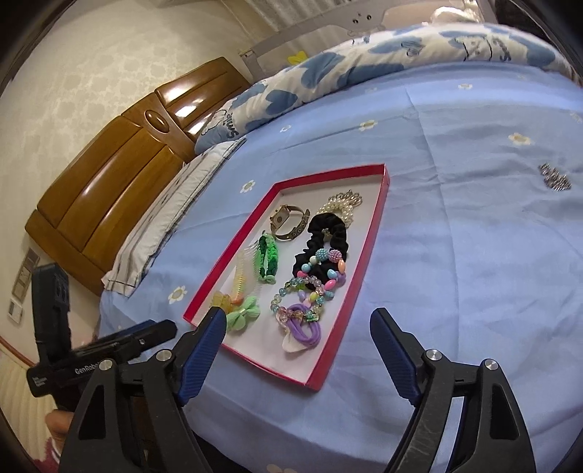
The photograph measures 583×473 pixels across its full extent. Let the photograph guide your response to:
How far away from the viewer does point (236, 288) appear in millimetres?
289

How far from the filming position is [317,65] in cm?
68.3

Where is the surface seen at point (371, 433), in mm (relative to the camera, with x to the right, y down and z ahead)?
(54, 133, 115)

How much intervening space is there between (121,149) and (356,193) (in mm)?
1145

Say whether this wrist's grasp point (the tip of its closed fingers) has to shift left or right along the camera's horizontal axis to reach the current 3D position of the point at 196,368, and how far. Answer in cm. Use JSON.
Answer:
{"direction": "left", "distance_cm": 4.1}

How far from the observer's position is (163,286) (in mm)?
425

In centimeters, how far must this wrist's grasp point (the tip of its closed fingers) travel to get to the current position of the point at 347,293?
7.2

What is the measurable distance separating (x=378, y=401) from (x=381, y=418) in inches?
0.58

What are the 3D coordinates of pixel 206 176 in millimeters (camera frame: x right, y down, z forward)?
(-331, -269, 747)

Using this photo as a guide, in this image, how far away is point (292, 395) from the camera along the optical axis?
0.167 metres

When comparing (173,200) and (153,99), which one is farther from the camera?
(153,99)

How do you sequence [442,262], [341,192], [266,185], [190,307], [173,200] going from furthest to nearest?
[173,200] → [266,185] → [341,192] → [190,307] → [442,262]

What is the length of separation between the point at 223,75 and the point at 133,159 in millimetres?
986

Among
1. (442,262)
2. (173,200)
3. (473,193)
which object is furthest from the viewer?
(173,200)

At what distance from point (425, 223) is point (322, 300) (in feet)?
0.466

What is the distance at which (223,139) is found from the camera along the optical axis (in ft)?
3.048

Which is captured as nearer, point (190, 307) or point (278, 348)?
point (278, 348)

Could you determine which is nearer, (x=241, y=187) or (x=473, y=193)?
(x=473, y=193)

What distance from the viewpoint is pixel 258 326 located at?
0.785 ft

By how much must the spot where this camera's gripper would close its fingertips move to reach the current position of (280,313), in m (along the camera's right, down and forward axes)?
(-0.018, 0.026, 0.086)

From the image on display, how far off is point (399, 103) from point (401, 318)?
0.525m

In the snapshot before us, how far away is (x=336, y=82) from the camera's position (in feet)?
2.256

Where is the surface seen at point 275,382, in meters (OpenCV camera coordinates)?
(-0.020, 0.124, 0.184)

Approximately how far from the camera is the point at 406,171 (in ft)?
0.931

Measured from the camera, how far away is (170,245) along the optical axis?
0.573 meters

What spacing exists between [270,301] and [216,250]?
196 millimetres

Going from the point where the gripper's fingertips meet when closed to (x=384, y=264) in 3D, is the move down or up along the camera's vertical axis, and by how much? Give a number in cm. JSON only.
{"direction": "up", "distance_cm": 2.1}
